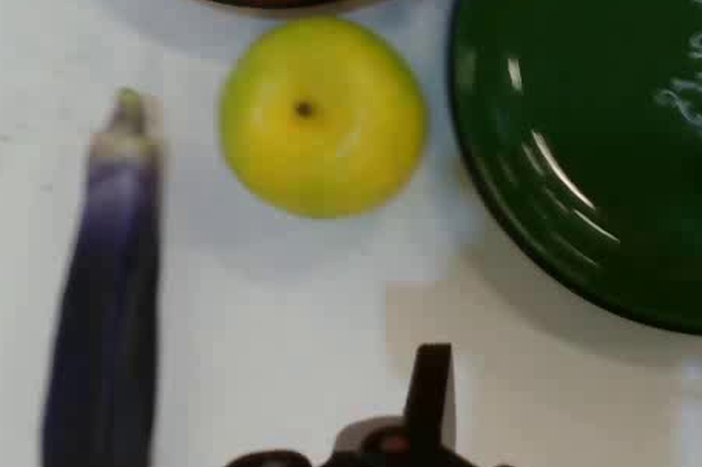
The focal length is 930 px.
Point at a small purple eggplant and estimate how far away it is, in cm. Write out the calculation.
Position in the image: (104, 332)
Edge pixels: (58, 308), (158, 316)
Size in the image = √((158 - 58)² + (316 - 308)²) = 100 px
True size ≈ 4.5 cm
Depth = focal length · true size / size in the image = 930 · 4.5 / 100 = 41.9 cm
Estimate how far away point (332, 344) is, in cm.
43.2
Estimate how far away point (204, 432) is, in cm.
44.6
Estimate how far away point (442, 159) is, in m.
0.420
